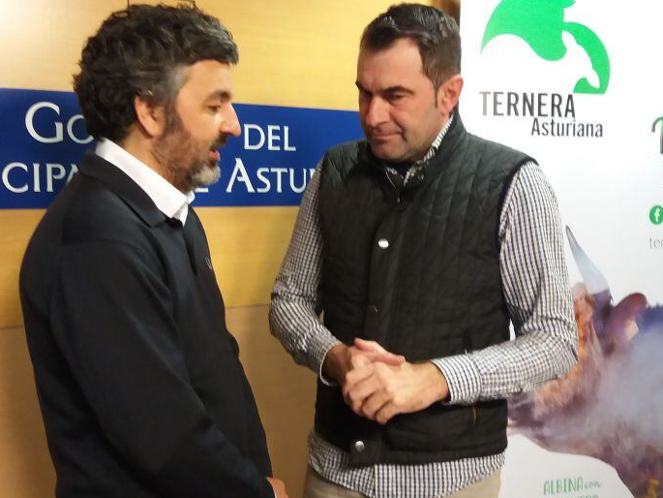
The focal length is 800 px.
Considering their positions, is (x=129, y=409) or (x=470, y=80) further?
(x=470, y=80)

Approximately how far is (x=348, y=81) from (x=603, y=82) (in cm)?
78

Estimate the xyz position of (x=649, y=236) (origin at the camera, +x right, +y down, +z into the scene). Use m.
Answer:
(1.04, -0.04, 2.60)

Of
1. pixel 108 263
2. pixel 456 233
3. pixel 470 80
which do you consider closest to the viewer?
pixel 108 263

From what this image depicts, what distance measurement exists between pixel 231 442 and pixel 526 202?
759mm

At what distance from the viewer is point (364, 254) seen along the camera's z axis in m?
1.70

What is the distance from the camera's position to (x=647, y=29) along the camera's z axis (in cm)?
253

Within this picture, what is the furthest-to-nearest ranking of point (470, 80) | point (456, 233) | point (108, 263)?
point (470, 80)
point (456, 233)
point (108, 263)

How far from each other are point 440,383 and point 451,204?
1.23 feet

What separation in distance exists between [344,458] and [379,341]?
0.27 metres

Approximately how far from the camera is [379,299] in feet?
5.42

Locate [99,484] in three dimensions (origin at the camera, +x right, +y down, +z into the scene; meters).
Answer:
(-0.42, 0.42, 1.43)

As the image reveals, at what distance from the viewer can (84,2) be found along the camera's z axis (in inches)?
79.4

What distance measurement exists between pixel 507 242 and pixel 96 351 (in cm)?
84

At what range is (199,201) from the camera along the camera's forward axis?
2234 mm

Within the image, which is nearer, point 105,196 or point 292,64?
point 105,196

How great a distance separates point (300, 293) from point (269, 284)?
586 millimetres

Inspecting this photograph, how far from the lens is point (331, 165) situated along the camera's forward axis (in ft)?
6.00

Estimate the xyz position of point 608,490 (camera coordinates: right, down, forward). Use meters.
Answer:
(0.89, 0.78, 2.57)

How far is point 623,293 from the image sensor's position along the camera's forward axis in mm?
2576

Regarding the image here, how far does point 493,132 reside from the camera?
7.73ft

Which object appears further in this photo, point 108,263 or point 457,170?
point 457,170

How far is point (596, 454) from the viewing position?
100 inches
